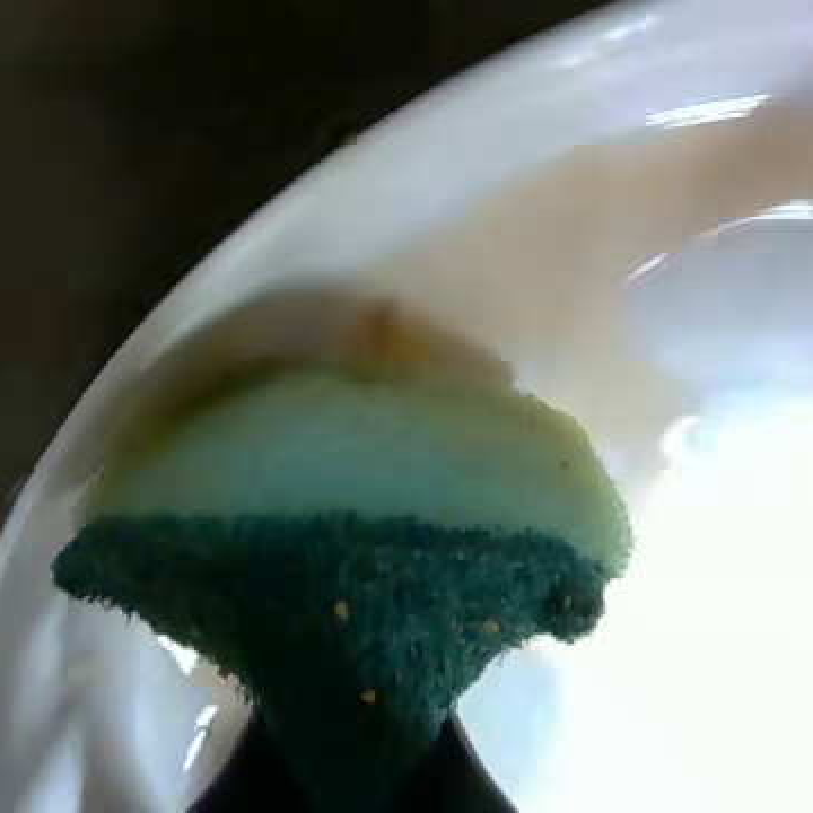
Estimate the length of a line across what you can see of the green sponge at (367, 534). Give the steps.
Actual size ≈ 4.5 cm
Endpoints: (217, 663), (528, 398)
Size in the image = √((528 − 217)² + (663 − 398)²) = 409 px
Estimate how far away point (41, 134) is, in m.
0.072
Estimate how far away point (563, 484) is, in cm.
7.7
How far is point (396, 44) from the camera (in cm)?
7.1
